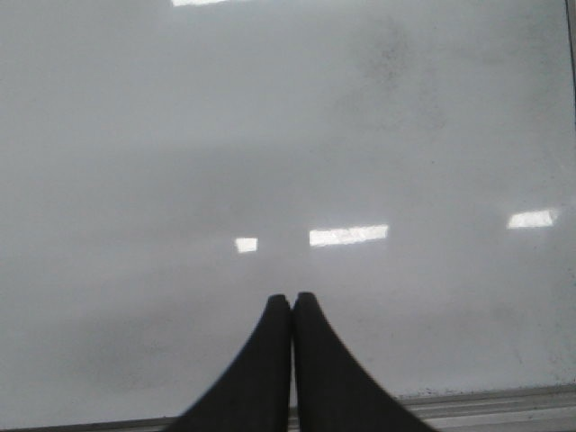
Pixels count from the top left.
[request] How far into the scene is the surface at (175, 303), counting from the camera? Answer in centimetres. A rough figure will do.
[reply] 19 centimetres
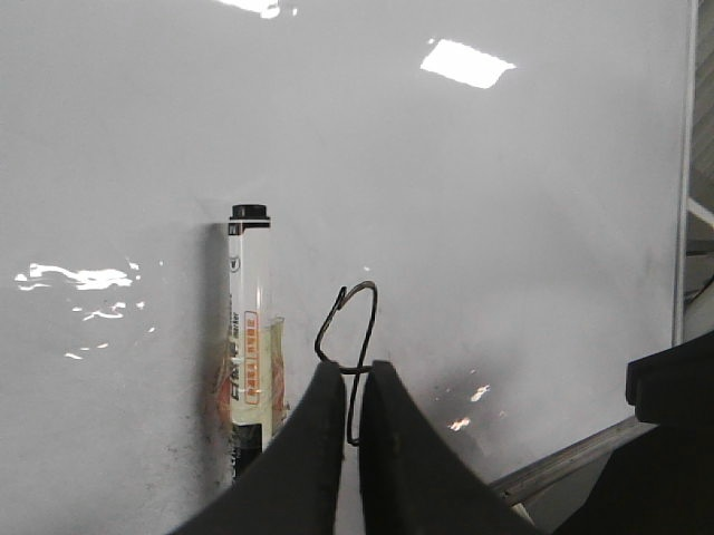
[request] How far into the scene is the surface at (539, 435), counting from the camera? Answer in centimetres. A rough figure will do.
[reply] 39 centimetres
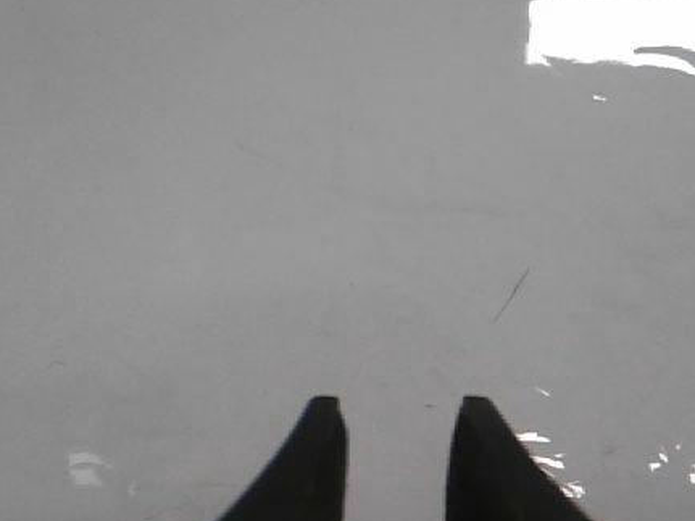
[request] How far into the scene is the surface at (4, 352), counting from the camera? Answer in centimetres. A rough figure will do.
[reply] 24 centimetres
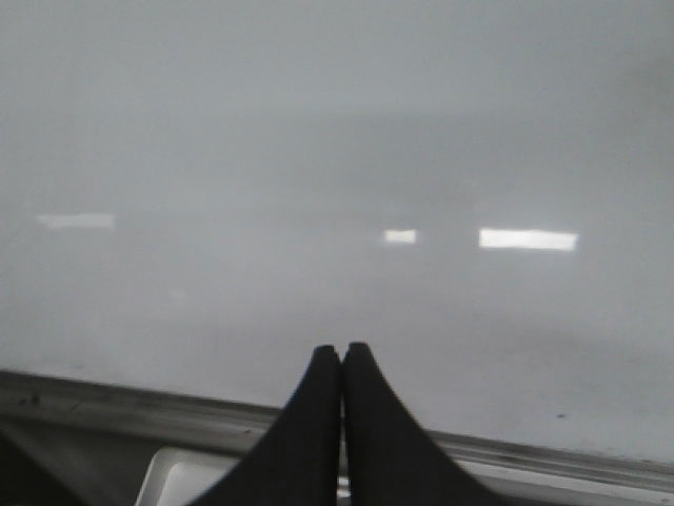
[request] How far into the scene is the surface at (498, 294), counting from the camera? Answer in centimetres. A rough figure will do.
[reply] 18 centimetres
